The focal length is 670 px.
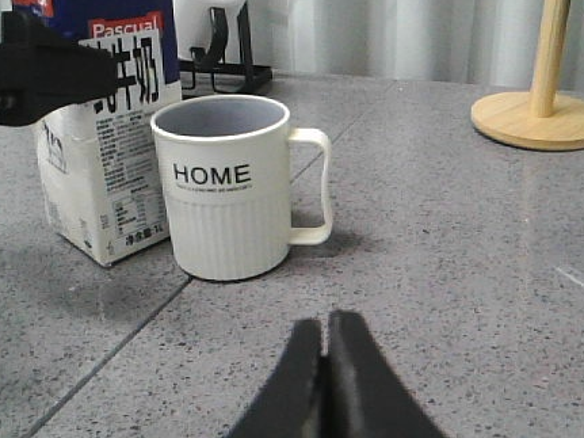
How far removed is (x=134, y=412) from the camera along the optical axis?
322 millimetres

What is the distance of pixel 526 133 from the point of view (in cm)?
57.8

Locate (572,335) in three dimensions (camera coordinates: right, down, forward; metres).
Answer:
(0.149, 0.062, 0.351)

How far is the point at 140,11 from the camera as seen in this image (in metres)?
0.387

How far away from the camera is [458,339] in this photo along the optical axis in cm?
35.4

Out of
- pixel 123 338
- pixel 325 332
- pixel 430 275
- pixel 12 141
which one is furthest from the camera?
pixel 12 141

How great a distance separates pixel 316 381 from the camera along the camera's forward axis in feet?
0.295

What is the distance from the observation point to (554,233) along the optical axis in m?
0.445

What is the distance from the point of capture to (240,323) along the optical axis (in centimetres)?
37.7

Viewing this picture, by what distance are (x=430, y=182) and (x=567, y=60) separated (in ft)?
1.042

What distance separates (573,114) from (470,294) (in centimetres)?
30.9

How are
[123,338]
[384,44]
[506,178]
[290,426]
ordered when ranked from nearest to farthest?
[290,426] → [123,338] → [506,178] → [384,44]

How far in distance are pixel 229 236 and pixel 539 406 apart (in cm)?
19.0

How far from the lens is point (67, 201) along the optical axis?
435 mm

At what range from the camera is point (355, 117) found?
26.36 inches

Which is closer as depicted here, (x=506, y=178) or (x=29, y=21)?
(x=29, y=21)

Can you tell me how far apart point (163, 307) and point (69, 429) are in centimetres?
9.5

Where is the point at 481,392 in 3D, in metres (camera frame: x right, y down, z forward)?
(0.090, 0.082, 0.319)

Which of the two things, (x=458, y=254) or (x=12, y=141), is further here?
(x=12, y=141)

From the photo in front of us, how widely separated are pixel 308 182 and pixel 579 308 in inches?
9.30

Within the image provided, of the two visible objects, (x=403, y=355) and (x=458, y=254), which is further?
(x=458, y=254)

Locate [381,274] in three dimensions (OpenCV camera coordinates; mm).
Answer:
(56, 34, 413)

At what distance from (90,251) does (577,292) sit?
30.1 centimetres
